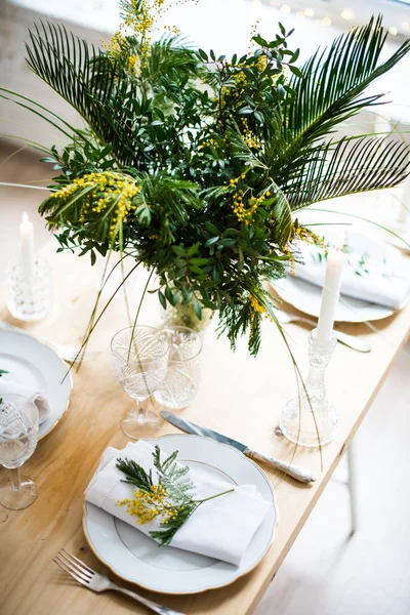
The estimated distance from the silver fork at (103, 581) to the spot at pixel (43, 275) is 0.6 m.
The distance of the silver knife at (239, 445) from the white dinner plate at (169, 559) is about 0.2 m.
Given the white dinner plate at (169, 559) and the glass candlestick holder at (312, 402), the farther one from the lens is the glass candlestick holder.
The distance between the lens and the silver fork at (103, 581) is 1.3 m.
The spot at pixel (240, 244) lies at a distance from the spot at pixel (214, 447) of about 0.3 m.
